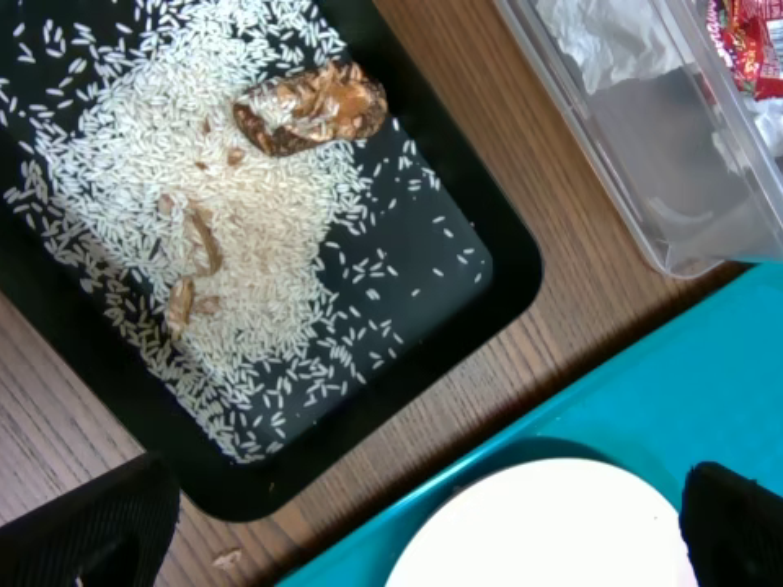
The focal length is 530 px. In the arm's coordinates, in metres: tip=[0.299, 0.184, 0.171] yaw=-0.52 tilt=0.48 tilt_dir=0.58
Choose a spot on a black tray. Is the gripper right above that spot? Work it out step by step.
Black tray: pixel (240, 491)
Going straight down, the gripper lands at: (351, 351)
Gap right in the picture ≈ -0.051 m
Gap up in the picture ≈ -0.062 m
Picture right, in the arm's axes = (cos(yaw), sin(yaw)) = (cos(-0.52), sin(-0.52)) = (0.868, -0.497)
Picture up, in the arm's axes = (-sin(yaw), cos(yaw)) = (0.497, 0.868)
Move = gap right × picture right + gap up × picture up = -0.051 × (0.868, -0.497) + (-0.062) × (0.497, 0.868) = (-0.075, -0.028) m
New position = tip + move = (0.299, 0.184) + (-0.075, -0.028) = (0.224, 0.156) m
Distance to move = √((-0.075)² + (-0.028)²) = 0.080 m
Lined up (within 0.02 m)? 0.080 ≥ 0.02, so no
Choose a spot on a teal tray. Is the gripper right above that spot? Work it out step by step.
Teal tray: pixel (744, 390)
Going straight down, the gripper lands at: (351, 351)
Gap right in the picture ≈ 0.235 m
Gap up in the picture ≈ -0.029 m
Picture right, in the arm's axes = (cos(yaw), sin(yaw)) = (cos(-0.52), sin(-0.52)) = (0.868, -0.497)
Picture up, in the arm's axes = (-sin(yaw), cos(yaw)) = (0.497, 0.868)
Move = gap right × picture right + gap up × picture up = 0.235 × (0.868, -0.497) + (-0.029) × (0.497, 0.868) = (0.190, -0.142) m
New position = tip + move = (0.299, 0.184) + (0.190, -0.142) = (0.489, 0.042) m
Distance to move = √(0.190² + (-0.142)²) = 0.237 m
Lined up (within 0.02 m)? 0.237 ≥ 0.02, so no
